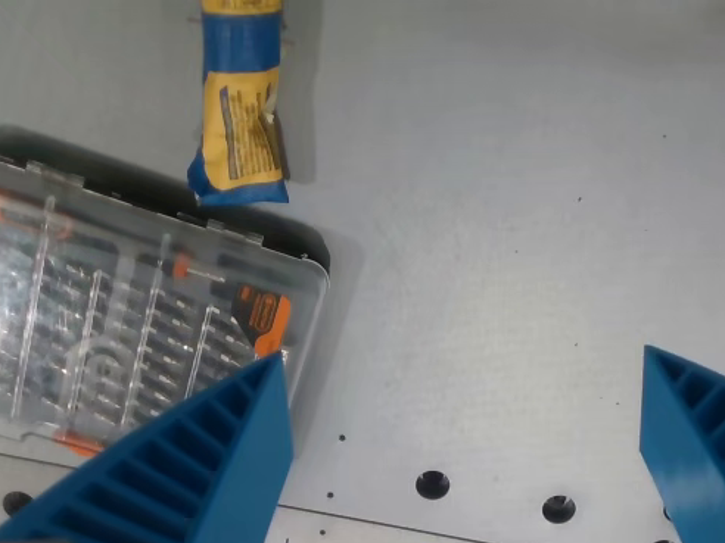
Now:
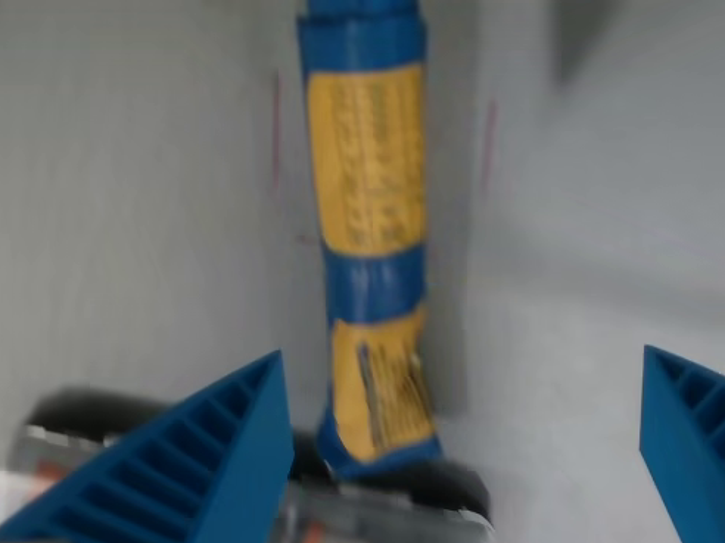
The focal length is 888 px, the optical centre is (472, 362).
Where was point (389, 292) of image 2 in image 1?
[248, 48]
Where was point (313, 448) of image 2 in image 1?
[186, 191]
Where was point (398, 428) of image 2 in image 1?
[250, 166]
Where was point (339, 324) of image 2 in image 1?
[210, 74]
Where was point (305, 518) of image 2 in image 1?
[177, 245]
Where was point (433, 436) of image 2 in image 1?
[280, 181]
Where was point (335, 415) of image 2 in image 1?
[203, 153]
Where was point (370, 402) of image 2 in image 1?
[229, 140]
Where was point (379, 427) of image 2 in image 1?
[235, 162]
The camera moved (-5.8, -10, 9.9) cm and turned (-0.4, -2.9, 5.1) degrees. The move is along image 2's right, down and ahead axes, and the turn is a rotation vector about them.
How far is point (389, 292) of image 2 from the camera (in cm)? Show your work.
Same point in image 1: (248, 48)
Lens distortion: small
Without the rotation = (248, 48) rotated by (0.4, 2.9, -5.1) degrees = (268, 64)
Parallax in y = 64 − 292 = -228 px
Pixels from centre = 64 − 362 = -298 px
Depth = (focal length × move down − pixels from centre × move ahead) / parallax = (888 × (-10) − (-298) × 9.9) / (-228) = (-8880 − (-2950.2)) / (-228) = -5929.8 / (-228) = 26.0 cm
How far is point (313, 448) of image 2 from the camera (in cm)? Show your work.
Same point in image 1: (186, 191)
Lens distortion: small
Without the rotation = (186, 191) rotated by (0.4, 2.9, -5.1) degrees = (220, 211)
Parallax in y = 211 − 448 = -237 px
Pixels from centre = 211 − 362 = -151 px
Depth = (focal length × move down − pixels from centre × move ahead) / parallax = (888 × (-10) − (-151) × 9.9) / (-237) = (-8880 − (-1494.9)) / (-237) = -7385.1 / (-237) = 31.2 cm
